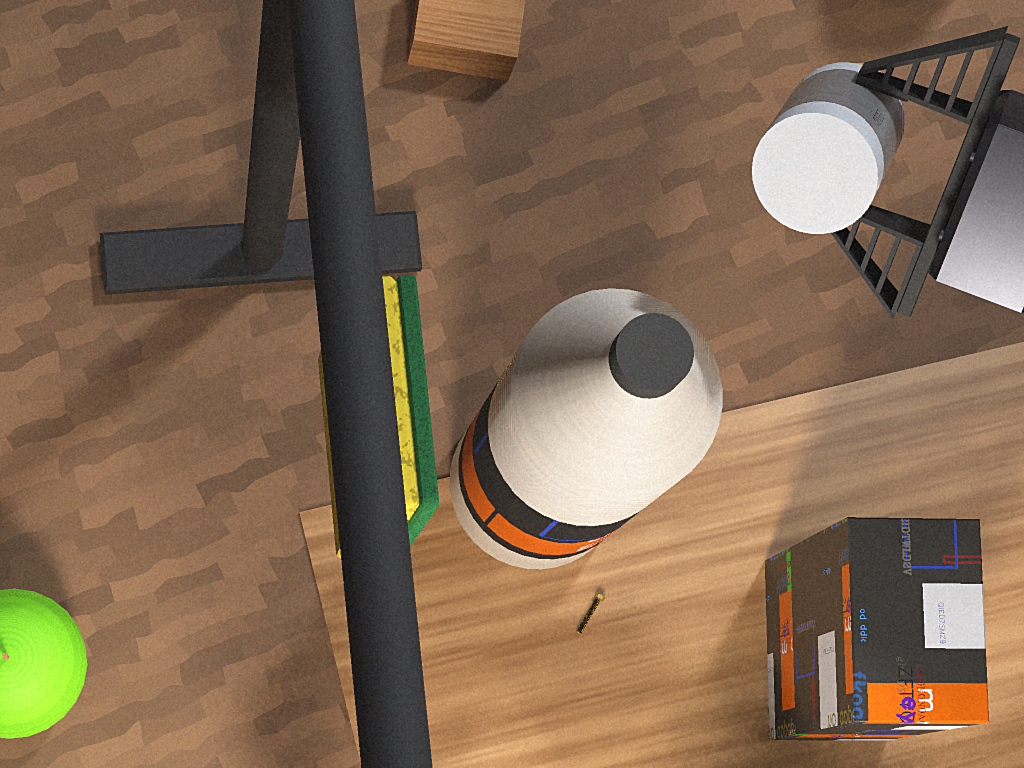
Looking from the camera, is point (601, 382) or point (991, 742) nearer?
point (601, 382)

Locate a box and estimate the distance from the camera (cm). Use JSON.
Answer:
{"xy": [877, 631], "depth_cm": 102.7}

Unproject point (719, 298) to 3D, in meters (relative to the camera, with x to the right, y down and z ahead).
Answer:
(0.108, -0.045, 1.213)

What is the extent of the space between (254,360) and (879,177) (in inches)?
16.32

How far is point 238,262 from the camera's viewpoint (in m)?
1.168

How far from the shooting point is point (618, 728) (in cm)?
115.9

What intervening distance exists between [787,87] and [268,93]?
0.415 m

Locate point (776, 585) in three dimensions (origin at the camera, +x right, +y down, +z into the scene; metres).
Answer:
(0.132, 0.101, 1.160)

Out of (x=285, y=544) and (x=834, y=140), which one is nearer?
(x=834, y=140)

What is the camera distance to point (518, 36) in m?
1.188

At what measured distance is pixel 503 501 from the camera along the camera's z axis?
104.7 cm

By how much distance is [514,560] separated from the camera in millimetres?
1151

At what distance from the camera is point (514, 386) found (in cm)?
94.6

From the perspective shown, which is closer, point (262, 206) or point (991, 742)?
point (262, 206)

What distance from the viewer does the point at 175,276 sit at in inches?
45.76

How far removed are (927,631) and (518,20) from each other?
1.253 ft

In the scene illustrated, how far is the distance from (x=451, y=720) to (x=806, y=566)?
0.193m

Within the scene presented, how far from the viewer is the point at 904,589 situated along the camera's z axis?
3.388 feet

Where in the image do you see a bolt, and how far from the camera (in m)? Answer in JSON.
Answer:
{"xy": [590, 612], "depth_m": 1.165}
